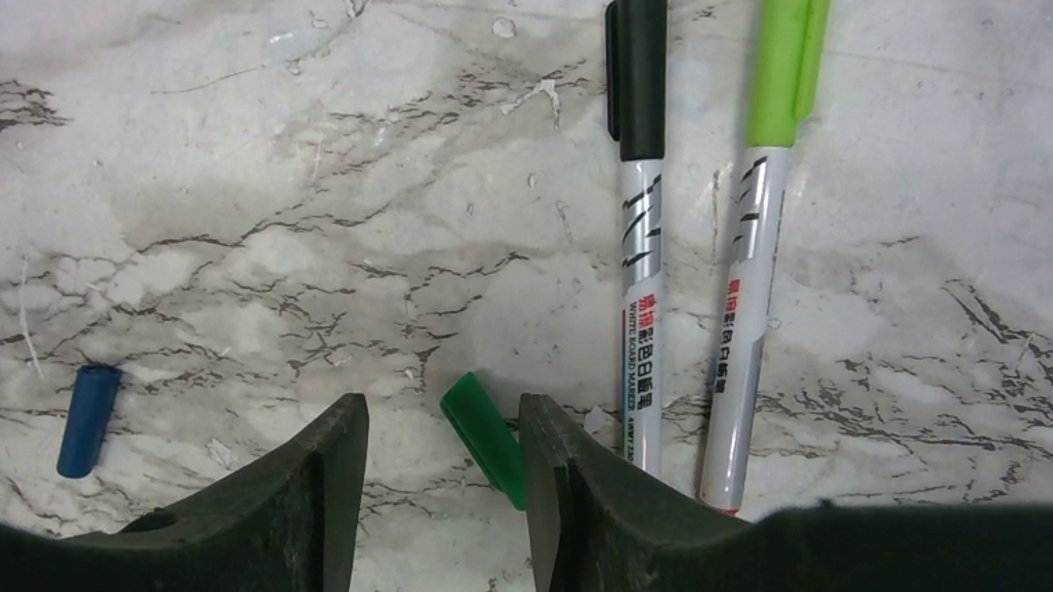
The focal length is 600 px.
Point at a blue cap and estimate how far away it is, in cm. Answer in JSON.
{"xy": [98, 376], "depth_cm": 19.3}
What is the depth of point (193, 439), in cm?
20.0
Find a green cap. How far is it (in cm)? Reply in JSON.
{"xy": [792, 31], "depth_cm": 13.4}
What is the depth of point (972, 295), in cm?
14.6
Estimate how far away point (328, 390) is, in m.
0.186
